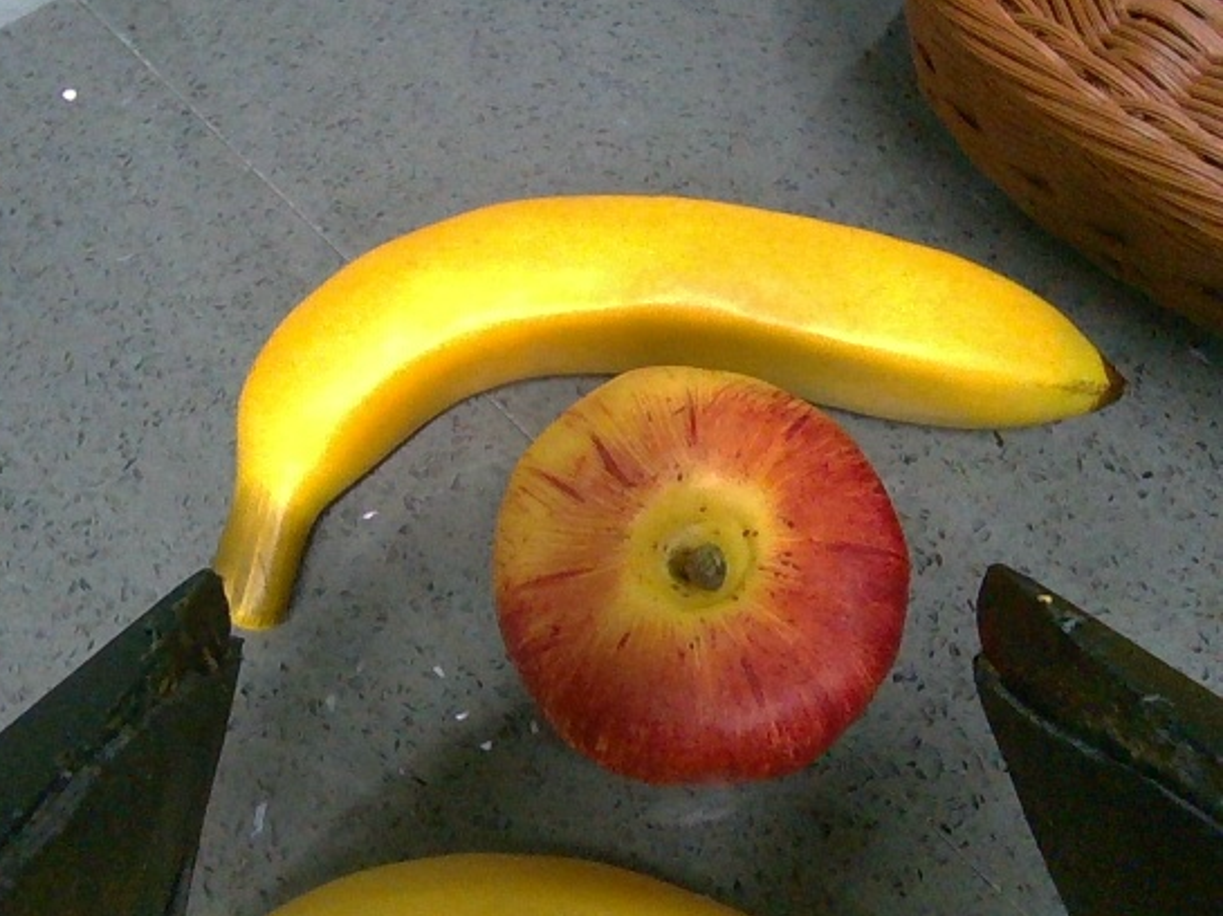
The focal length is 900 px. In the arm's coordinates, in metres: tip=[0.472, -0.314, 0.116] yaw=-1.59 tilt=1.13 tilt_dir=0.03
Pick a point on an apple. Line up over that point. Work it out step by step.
Apple: pixel (703, 573)
Going straight down, the gripper lands at: (583, 669)
Error right in the picture ≈ 0.018 m
Error up in the picture ≈ 0.012 m
Picture right, in the arm's axes = (cos(yaw), sin(yaw)) = (cos(-1.59), sin(-1.59)) = (-0.019, -1.000)
Picture up, in the arm's axes = (-sin(yaw), cos(yaw)) = (1.000, -0.019)
Move = error right × picture right + error up × picture up = 0.018 × (-0.019, -1.000) + 0.012 × (1.000, -0.019) = (0.012, -0.018) m
Target = tip + move = (0.472, -0.314) + (0.012, -0.018) = (0.484, -0.332) m
Distance to move = √(0.012² + (-0.018)²) = 0.022 m
Lined up before moving (within 0.02 m)? 0.022 ≥ 0.02, so no
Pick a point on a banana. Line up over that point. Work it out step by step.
Banana: pixel (663, 299)
Going straight down, the gripper lands at: (583, 669)
Error right in the picture ≈ 0.019 m
Error up in the picture ≈ 0.080 m
Picture right, in the arm's axes = (cos(yaw), sin(yaw)) = (cos(-1.59), sin(-1.59)) = (-0.019, -1.000)
Picture up, in the arm's axes = (-sin(yaw), cos(yaw)) = (1.000, -0.019)
Move = error right × picture right + error up × picture up = 0.019 × (-0.019, -1.000) + 0.080 × (1.000, -0.019) = (0.080, -0.021) m
Target = tip + move = (0.472, -0.314) + (0.080, -0.021) = (0.552, -0.335) m
Distance to move = √(0.080² + (-0.021)²) = 0.083 m
Lined up before moving (within 0.02 m)? 0.083 ≥ 0.02, so no
